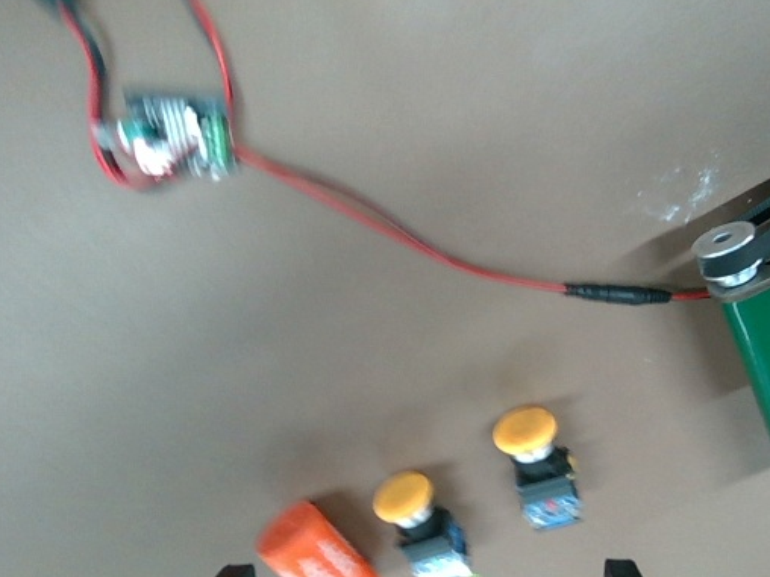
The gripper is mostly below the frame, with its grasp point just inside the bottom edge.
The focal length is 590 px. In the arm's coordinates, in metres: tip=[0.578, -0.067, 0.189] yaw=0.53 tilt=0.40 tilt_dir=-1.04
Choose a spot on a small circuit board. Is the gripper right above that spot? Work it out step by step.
Small circuit board: at (175, 134)
Spot straight below the gripper: (451, 300)
Error right in the image ≈ -0.133 m
Error up in the image ≈ 0.096 m
Image right, in the arm's axes = (cos(yaw), sin(yaw)) = (cos(0.53), sin(0.53)) = (0.863, 0.506)
Image up, in the arm's axes = (-sin(yaw), cos(yaw)) = (-0.506, 0.863)
Move = error right × image right + error up × image up = -0.133 × (0.863, 0.506) + 0.096 × (-0.506, 0.863) = (-0.163, 0.016) m
Target = tip + move = (0.578, -0.067) + (-0.163, 0.016) = (0.415, -0.051) m
Length of the move = √((-0.163)² + 0.016²) = 0.164 m
Lined up (within 0.02 m)? 0.164 ≥ 0.02, so no
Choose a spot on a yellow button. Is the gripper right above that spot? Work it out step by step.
Yellow button: at (529, 429)
Spot straight below the gripper: (451, 300)
Error right in the image ≈ 0.045 m
Error up in the image ≈ -0.074 m
Image right, in the arm's axes = (cos(yaw), sin(yaw)) = (cos(0.53), sin(0.53)) = (0.863, 0.506)
Image up, in the arm's axes = (-sin(yaw), cos(yaw)) = (-0.506, 0.863)
Move = error right × image right + error up × image up = 0.045 × (0.863, 0.506) + (-0.074) × (-0.506, 0.863) = (0.076, -0.041) m
Target = tip + move = (0.578, -0.067) + (0.076, -0.041) = (0.654, -0.108) m
Length of the move = √(0.076² + (-0.041)²) = 0.086 m
Lined up (within 0.02 m)? 0.086 ≥ 0.02, so no
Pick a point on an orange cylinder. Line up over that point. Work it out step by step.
Orange cylinder: at (300, 544)
Spot straight below the gripper: (451, 300)
Error right in the image ≈ -0.100 m
Error up in the image ≈ -0.150 m
Image right, in the arm's axes = (cos(yaw), sin(yaw)) = (cos(0.53), sin(0.53)) = (0.863, 0.506)
Image up, in the arm's axes = (-sin(yaw), cos(yaw)) = (-0.506, 0.863)
Move = error right × image right + error up × image up = -0.100 × (0.863, 0.506) + (-0.150) × (-0.506, 0.863) = (-0.010, -0.180) m
Target = tip + move = (0.578, -0.067) + (-0.010, -0.180) = (0.568, -0.247) m
Length of the move = √((-0.010)² + (-0.180)²) = 0.180 m
Lined up before moving (within 0.02 m)? 0.180 ≥ 0.02, so no
